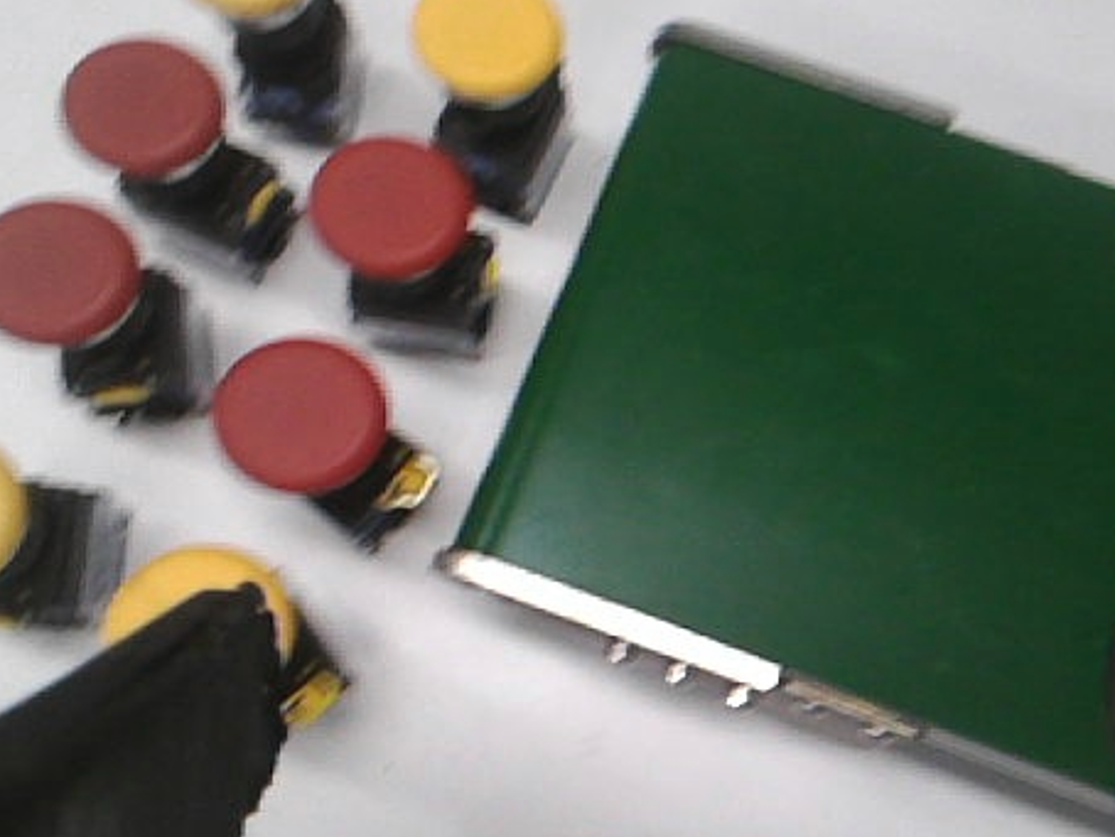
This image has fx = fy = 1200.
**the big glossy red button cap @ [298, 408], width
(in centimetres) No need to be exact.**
Close to 4 centimetres.

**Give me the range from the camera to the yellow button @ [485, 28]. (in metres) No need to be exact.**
The camera is 0.30 metres from the yellow button @ [485, 28].

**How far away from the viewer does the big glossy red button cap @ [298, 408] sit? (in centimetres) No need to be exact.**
The big glossy red button cap @ [298, 408] sits about 27 centimetres away.

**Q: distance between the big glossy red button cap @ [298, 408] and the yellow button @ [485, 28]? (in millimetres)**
Roughly 106 millimetres in a straight line.

